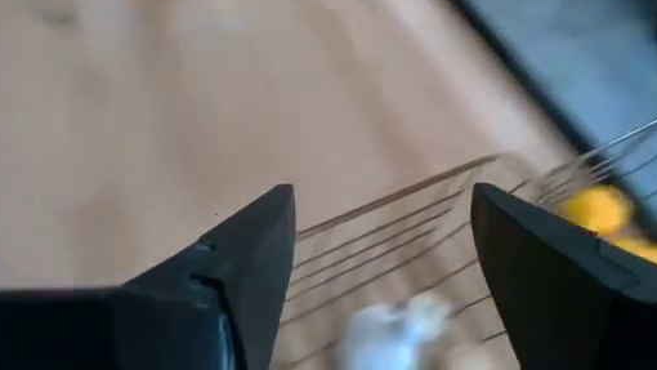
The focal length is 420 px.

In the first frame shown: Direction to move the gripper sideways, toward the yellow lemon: right.
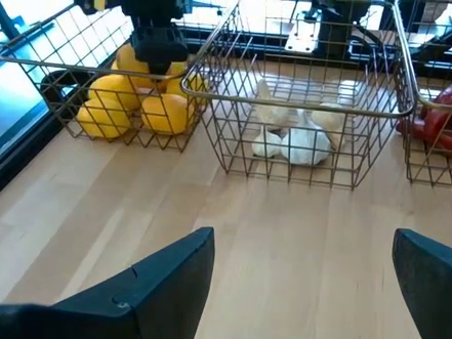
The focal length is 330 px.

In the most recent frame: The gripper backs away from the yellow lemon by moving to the right.
